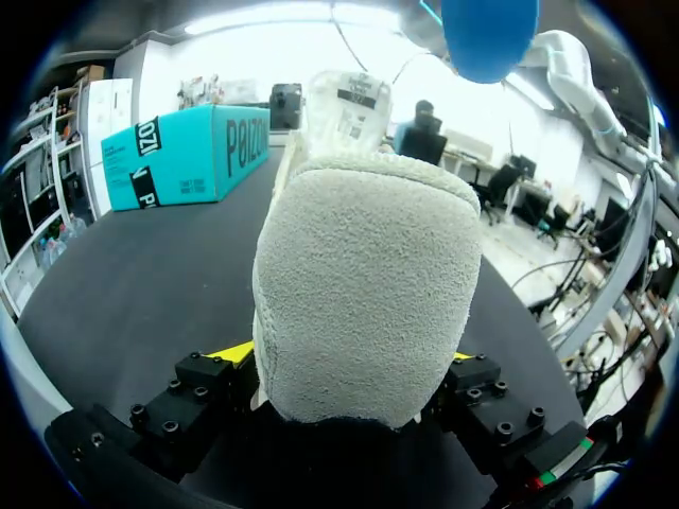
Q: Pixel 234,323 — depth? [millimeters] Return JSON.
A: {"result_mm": 142}
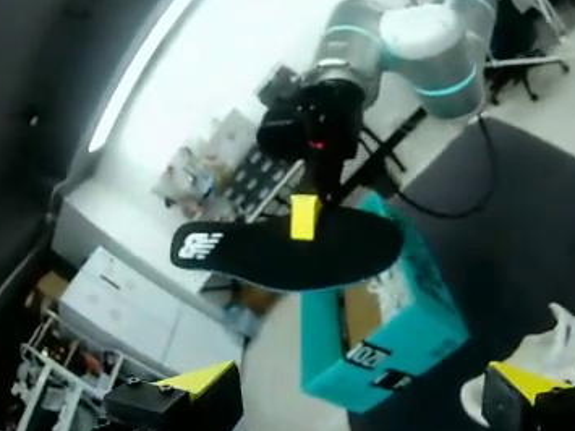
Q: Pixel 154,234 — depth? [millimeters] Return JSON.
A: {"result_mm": 3684}
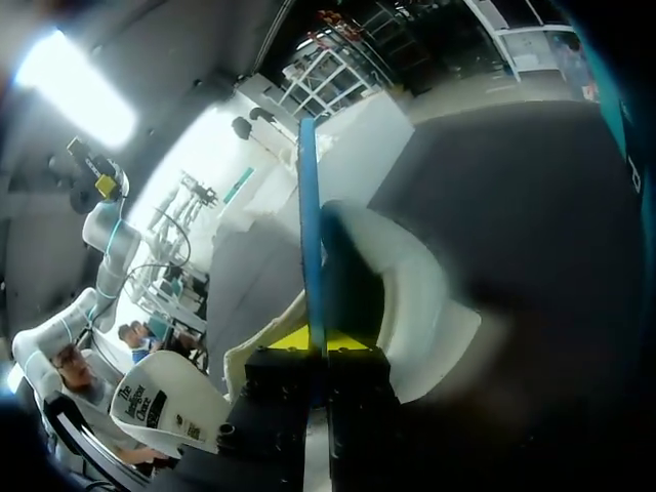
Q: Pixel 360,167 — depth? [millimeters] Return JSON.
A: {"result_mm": 290}
